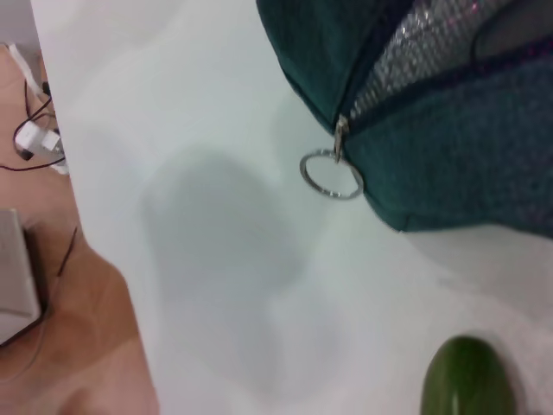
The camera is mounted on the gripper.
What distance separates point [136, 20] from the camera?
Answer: about 18.4in
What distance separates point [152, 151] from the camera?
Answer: about 16.1in
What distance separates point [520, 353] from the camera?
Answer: about 10.4in
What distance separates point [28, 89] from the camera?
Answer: about 69.3in
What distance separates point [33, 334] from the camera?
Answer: about 56.0in
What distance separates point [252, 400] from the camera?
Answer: about 12.2in
